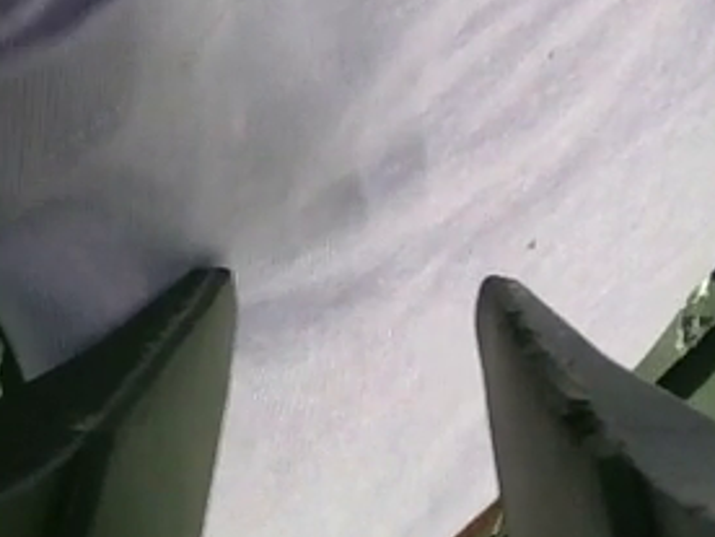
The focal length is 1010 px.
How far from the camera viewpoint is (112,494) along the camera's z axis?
92 mm

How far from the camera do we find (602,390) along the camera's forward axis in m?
0.100

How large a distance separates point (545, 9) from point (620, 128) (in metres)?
0.051

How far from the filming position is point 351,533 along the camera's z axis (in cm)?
21.9

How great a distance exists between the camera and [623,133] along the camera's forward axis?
21.2cm

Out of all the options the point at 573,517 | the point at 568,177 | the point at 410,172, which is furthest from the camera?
the point at 568,177

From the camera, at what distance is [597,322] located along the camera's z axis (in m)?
0.251

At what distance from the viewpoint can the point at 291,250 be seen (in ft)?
0.507

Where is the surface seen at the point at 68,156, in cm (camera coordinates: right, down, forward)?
(-3.2, -1.2, 11.1)

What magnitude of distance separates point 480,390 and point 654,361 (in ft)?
0.512

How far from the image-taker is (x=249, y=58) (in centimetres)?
12.6

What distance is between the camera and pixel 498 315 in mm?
137

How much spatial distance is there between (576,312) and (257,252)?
113 millimetres

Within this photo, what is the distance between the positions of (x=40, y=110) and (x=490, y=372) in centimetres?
7.8

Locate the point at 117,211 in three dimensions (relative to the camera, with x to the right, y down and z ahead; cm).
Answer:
(-2.9, -0.7, 12.2)

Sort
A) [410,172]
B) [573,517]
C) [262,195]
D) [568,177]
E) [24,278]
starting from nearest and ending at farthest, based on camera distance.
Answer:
[573,517] < [24,278] < [262,195] < [410,172] < [568,177]

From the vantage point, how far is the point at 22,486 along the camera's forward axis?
7.3cm

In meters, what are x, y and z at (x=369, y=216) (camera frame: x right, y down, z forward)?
(0.002, -0.009, 0.164)

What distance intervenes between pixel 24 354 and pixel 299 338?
52mm

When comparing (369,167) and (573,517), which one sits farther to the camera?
(369,167)

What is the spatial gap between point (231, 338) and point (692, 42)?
12.8 cm

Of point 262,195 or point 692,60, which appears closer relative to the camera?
point 262,195
